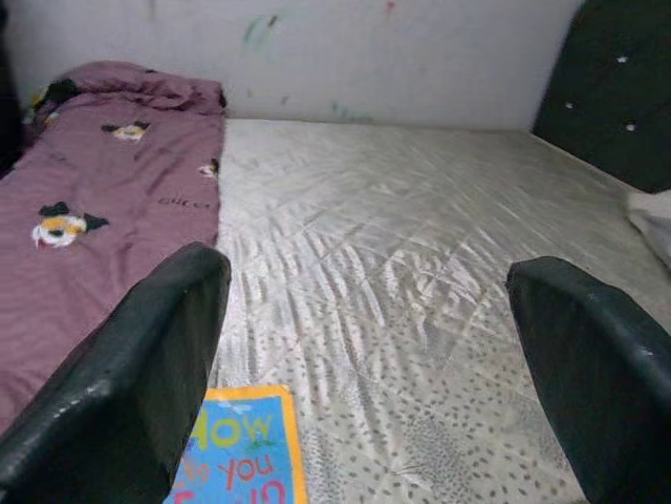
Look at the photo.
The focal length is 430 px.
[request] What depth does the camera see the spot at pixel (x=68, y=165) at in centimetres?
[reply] 92.1
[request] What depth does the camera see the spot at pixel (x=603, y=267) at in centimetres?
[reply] 90.0
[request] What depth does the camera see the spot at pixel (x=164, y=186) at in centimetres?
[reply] 89.8
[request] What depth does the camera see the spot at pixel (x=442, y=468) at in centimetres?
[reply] 47.2
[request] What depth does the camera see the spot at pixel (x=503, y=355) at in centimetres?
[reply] 63.6
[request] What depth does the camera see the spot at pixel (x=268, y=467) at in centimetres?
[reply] 43.9
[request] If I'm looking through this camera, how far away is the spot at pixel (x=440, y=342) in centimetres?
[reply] 64.1
